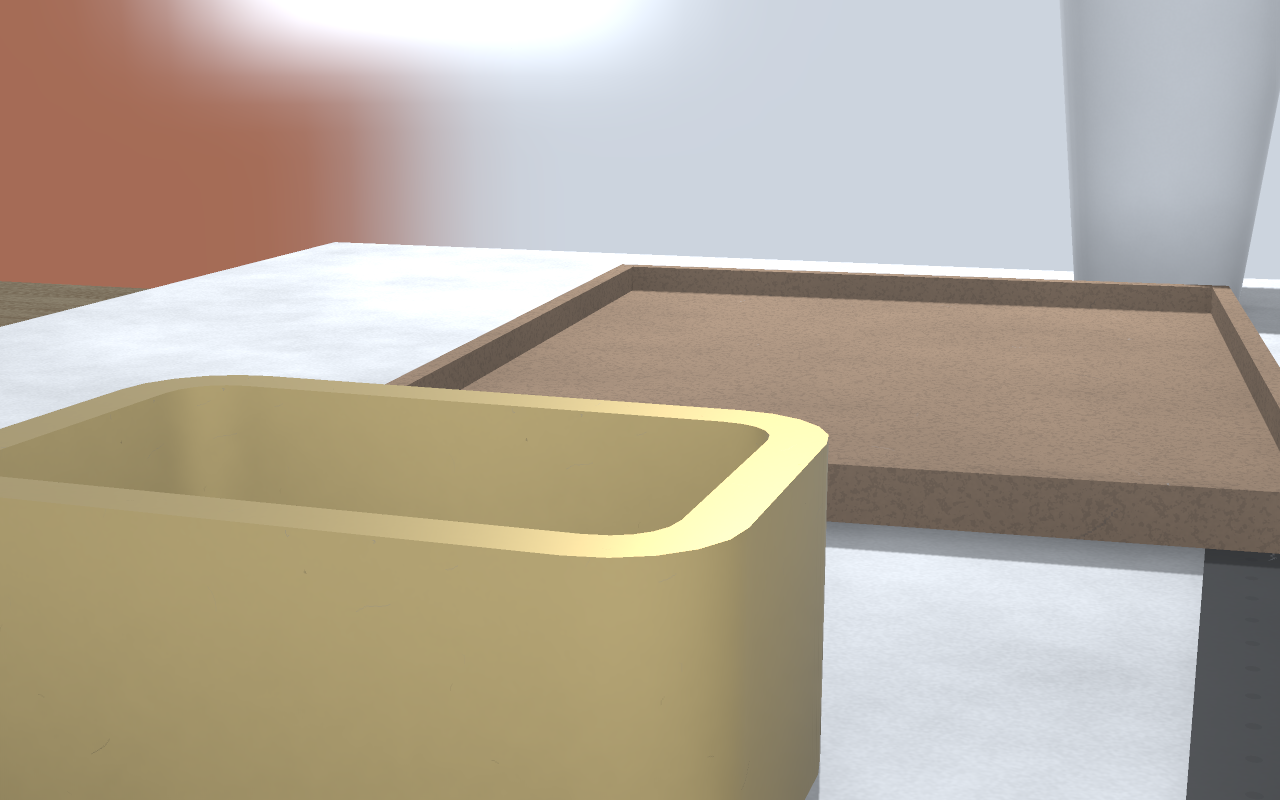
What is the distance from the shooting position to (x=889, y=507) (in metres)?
0.30

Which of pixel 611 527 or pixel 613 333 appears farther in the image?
pixel 613 333

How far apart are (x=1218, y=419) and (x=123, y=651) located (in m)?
0.28

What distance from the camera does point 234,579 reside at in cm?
16.7

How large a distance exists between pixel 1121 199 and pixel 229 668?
441 mm

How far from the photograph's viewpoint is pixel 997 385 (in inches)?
16.28

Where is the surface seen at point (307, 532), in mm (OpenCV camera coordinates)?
(-32, 13, 163)

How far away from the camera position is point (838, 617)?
26.3 cm

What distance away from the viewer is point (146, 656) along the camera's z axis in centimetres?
17.2

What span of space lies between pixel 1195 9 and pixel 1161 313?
96mm

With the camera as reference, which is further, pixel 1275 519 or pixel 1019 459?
pixel 1019 459

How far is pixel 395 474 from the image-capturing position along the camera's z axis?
225 millimetres

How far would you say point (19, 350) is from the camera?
0.48m

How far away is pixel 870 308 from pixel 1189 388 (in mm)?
137

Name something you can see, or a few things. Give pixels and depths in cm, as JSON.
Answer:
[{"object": "tray", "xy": [940, 391], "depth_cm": 40.6}]

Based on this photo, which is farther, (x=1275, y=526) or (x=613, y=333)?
(x=613, y=333)

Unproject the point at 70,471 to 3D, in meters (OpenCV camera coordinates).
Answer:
(-0.070, 0.009, 0.207)

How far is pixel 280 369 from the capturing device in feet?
1.50
